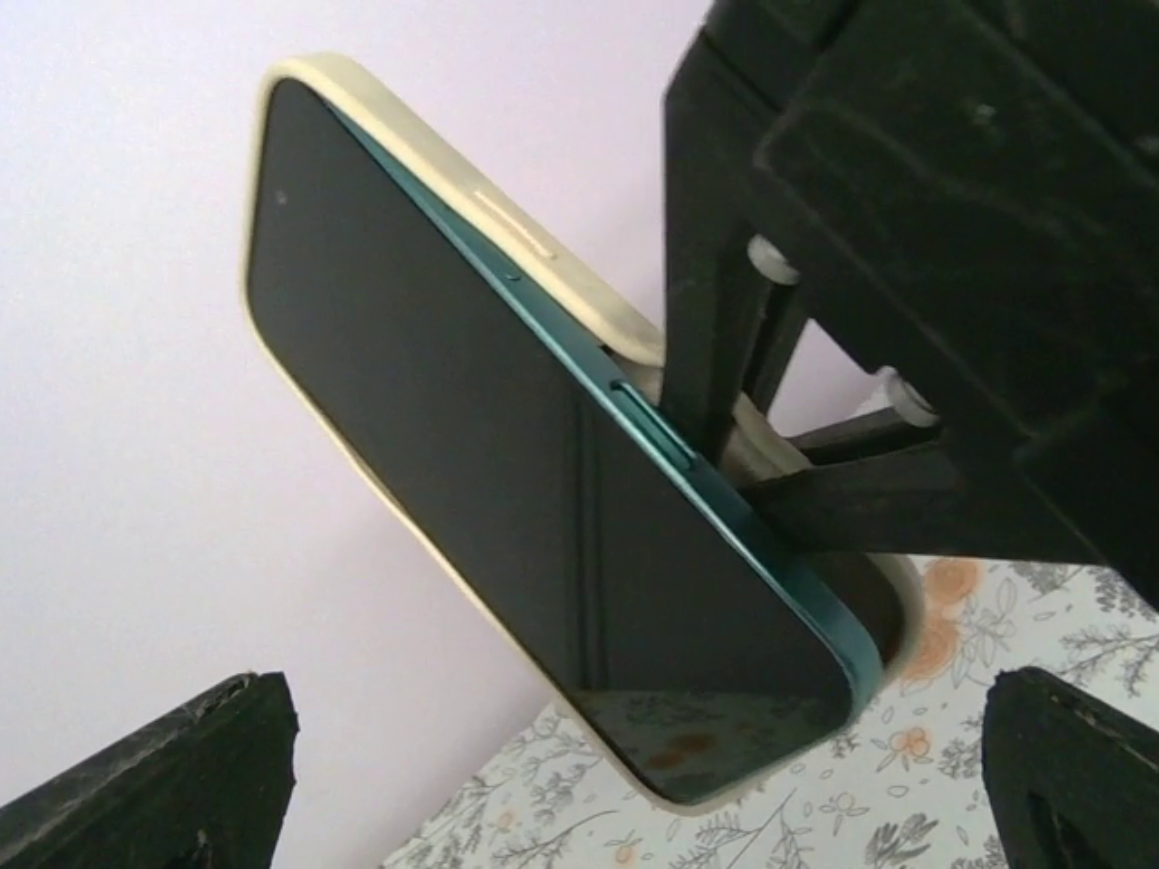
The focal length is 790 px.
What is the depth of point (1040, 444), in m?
0.06
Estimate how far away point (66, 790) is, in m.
0.06
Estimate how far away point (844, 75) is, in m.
0.05
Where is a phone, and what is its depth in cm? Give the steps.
Pixel: (540, 489)
Opposite edges: (255, 168), (828, 737)
Size in pixels = √((828 - 255)² + (737 - 168)²) = 808 px
True size ≈ 14.6 cm
Depth = focal length × true size / size in pixels = 790 × 14.6 / 808 = 14.3 cm
